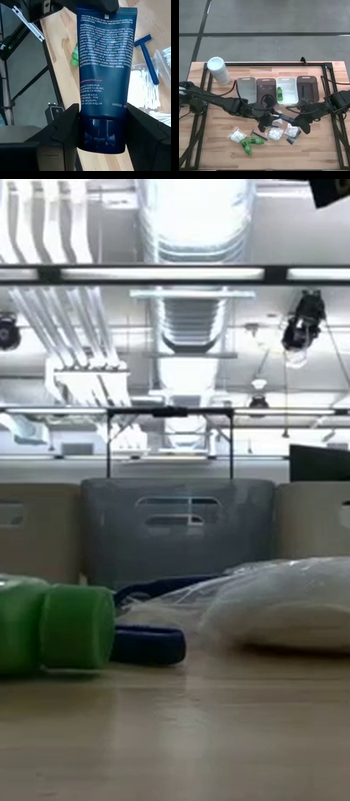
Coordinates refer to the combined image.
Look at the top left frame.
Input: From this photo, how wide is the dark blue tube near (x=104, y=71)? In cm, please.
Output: 3.0 cm.
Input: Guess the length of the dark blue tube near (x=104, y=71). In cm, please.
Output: 8.2 cm.
